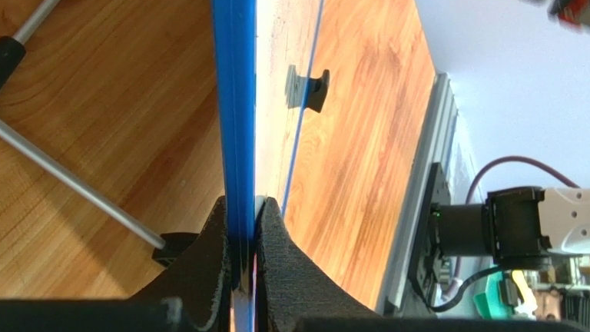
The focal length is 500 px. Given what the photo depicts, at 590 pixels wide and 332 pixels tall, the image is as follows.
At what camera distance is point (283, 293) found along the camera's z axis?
3.21 inches

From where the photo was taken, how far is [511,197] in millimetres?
563

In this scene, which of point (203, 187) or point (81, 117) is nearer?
point (81, 117)

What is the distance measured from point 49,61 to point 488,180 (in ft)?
2.88

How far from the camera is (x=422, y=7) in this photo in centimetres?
73.1

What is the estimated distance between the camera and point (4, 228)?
16.9cm

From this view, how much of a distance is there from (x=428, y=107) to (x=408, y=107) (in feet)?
0.44

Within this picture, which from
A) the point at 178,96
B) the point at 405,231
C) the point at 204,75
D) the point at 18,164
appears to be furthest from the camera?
the point at 405,231

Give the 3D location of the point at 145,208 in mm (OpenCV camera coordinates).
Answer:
(-70, 20, 230)

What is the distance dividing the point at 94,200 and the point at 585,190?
45.9cm

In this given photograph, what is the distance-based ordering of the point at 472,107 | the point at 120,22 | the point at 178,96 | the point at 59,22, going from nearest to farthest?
the point at 59,22 < the point at 120,22 < the point at 178,96 < the point at 472,107

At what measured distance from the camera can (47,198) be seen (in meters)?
0.18

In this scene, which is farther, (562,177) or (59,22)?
(562,177)

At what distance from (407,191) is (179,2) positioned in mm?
398

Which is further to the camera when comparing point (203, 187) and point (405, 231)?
point (405, 231)

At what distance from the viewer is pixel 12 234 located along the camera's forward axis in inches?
6.73

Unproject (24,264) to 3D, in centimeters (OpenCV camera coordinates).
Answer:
(-9.9, 3.6, 17.4)

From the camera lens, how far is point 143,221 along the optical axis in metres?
0.23

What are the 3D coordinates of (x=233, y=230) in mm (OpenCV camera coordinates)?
(-14, 14, 111)

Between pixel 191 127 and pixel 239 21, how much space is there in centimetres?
18.7

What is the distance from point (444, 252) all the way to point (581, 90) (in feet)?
1.23

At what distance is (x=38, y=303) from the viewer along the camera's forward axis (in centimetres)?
3.3

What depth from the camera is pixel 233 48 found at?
0.09 meters
